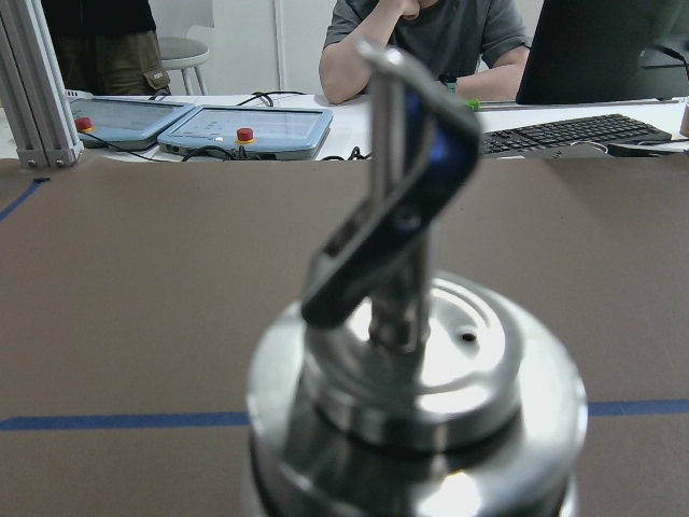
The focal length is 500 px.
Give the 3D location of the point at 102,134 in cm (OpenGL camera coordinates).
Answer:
(-45.3, 22.9, -92.8)

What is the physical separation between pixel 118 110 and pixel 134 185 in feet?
1.905

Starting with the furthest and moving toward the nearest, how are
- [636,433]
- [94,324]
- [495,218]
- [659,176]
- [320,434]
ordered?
[659,176], [495,218], [94,324], [636,433], [320,434]

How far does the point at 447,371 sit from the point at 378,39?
116.1 cm

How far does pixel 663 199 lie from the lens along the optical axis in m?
0.556

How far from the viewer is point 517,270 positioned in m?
0.434

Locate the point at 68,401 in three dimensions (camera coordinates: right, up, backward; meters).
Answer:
(-0.172, -0.090, -0.308)

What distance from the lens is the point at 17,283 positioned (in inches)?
16.18

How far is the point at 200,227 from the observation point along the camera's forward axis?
19.42 inches

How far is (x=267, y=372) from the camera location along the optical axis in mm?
161

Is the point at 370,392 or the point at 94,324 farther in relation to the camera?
the point at 94,324

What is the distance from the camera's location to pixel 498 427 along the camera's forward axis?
0.450 ft

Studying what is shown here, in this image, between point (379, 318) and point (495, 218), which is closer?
point (379, 318)

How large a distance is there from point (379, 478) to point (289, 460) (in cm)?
2.6

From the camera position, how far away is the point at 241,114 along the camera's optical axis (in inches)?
40.61

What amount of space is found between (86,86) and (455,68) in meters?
1.100

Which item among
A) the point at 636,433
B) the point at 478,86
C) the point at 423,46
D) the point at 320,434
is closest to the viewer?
the point at 320,434

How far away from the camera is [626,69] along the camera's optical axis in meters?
0.730

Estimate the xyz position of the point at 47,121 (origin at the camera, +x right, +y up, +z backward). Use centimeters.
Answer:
(-34.0, 15.5, -56.7)

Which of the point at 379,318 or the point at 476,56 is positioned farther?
the point at 476,56

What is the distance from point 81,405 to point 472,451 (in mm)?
263

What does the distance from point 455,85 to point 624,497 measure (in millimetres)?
1066

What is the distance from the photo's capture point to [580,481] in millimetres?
265
